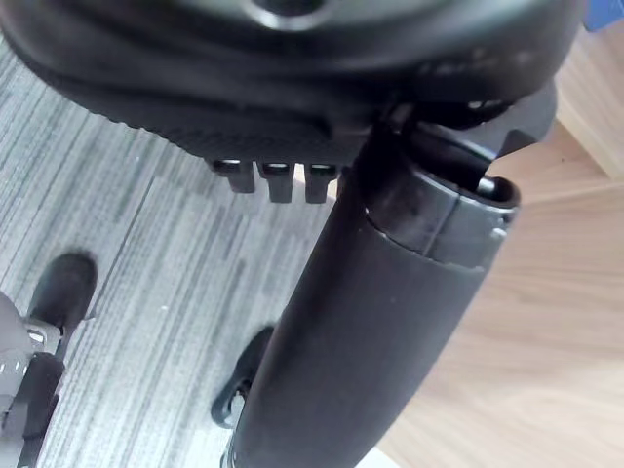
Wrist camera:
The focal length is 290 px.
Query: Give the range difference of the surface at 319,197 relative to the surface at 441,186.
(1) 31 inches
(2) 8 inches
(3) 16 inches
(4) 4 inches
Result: 4
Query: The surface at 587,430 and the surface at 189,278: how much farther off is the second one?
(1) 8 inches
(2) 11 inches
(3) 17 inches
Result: 1
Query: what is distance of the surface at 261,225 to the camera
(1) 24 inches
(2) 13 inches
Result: 1
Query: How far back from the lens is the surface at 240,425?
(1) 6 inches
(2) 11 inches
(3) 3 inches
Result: 3
